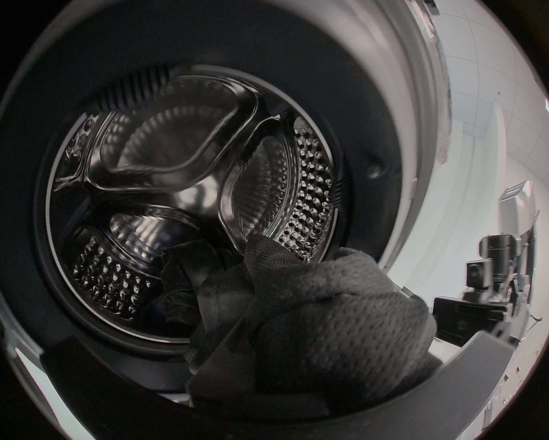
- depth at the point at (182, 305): 162 millimeters
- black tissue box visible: No
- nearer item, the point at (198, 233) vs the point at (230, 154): The point at (230, 154)
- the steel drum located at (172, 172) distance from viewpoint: 232 millimeters
